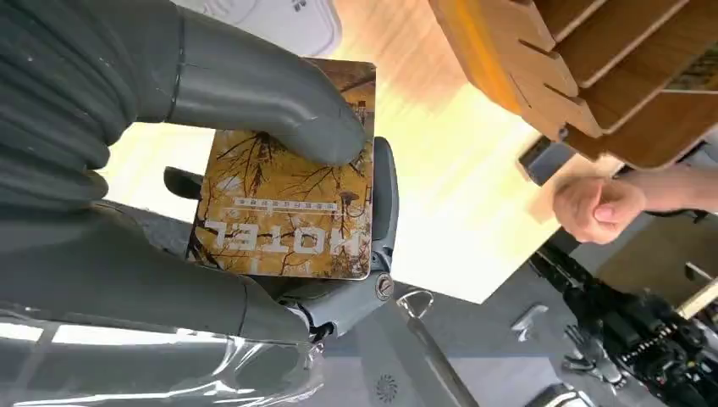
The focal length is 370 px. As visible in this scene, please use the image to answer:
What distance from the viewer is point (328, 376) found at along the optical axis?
88.12 inches

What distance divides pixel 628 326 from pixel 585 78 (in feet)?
6.634

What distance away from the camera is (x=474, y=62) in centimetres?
24.5

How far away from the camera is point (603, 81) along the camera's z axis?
0.189 meters

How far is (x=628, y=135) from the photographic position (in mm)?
200

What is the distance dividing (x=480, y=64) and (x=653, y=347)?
1968 mm

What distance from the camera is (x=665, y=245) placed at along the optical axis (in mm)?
2340

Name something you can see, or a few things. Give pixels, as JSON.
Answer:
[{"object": "card", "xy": [288, 203]}]

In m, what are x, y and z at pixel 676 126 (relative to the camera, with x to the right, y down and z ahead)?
(0.167, -0.042, 0.190)

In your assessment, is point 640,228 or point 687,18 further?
point 640,228

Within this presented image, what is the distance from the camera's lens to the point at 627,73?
18.4 centimetres

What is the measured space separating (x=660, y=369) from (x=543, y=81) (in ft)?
6.439

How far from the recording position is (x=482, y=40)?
0.210m

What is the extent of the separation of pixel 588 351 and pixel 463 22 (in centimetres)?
189.9

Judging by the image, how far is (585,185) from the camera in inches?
16.24

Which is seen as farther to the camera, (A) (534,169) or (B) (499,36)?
(A) (534,169)

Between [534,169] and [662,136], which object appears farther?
[534,169]

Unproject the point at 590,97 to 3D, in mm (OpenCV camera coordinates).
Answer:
(120, -57, 189)
